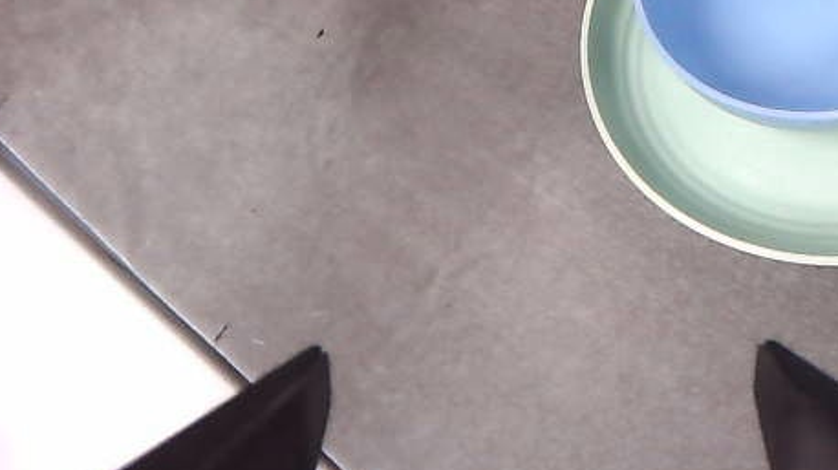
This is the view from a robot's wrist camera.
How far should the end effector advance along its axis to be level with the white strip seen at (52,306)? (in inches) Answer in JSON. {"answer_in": 10.6}
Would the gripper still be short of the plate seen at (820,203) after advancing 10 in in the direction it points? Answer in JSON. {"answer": false}
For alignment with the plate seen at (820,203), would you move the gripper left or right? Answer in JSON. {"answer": "right"}
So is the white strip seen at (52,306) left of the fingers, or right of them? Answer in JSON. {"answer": "left"}
